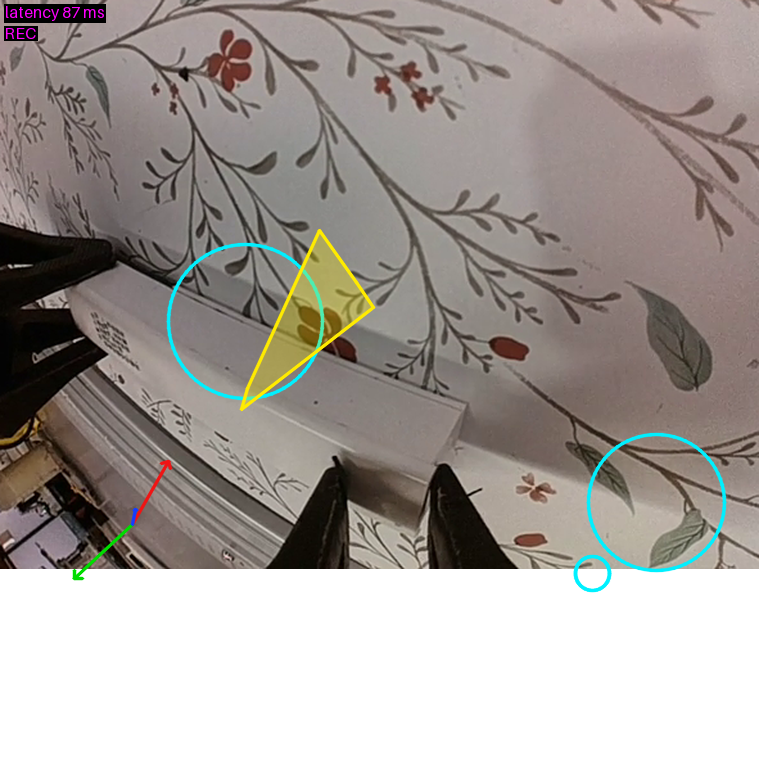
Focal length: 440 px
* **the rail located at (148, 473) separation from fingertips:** 260 mm
